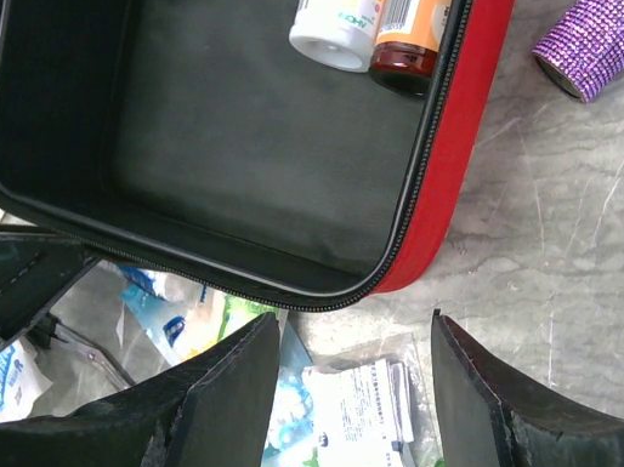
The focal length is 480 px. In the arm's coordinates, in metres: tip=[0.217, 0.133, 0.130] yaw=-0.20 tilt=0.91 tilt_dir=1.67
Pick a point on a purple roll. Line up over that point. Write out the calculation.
Purple roll: at (617, 18)
Spot straight below the gripper: (442, 294)
Gap right in the picture ≈ 0.082 m
Gap up in the picture ≈ 0.122 m
Picture right, in the arm's axes = (cos(yaw), sin(yaw)) = (cos(-0.20), sin(-0.20)) = (0.980, -0.199)
Picture up, in the arm's axes = (-sin(yaw), cos(yaw)) = (0.199, 0.980)
Move = gap right * picture right + gap up * picture up = 0.082 * (0.980, -0.199) + 0.122 * (0.199, 0.980) = (0.105, 0.103) m
New position = tip + move = (0.217, 0.133) + (0.105, 0.103) = (0.322, 0.236) m
Distance to move = sqrt(0.105^2 + 0.103^2) = 0.147 m
Already lined up (within 0.02 m)? 0.147 >= 0.02, so no
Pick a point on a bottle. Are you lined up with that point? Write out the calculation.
Bottle: at (417, 9)
Spot straight below the gripper: (442, 294)
Gap right in the picture ≈ 0.001 m
Gap up in the picture ≈ 0.131 m
Picture right, in the arm's axes = (cos(yaw), sin(yaw)) = (cos(-0.20), sin(-0.20)) = (0.980, -0.199)
Picture up, in the arm's axes = (-sin(yaw), cos(yaw)) = (0.199, 0.980)
Move = gap right * picture right + gap up * picture up = 0.001 * (0.980, -0.199) + 0.131 * (0.199, 0.980) = (0.027, 0.128) m
New position = tip + move = (0.217, 0.133) + (0.027, 0.128) = (0.244, 0.261) m
Distance to move = sqrt(0.027^2 + 0.128^2) = 0.131 m
Lined up (within 0.02 m)? 0.131 >= 0.02, so no
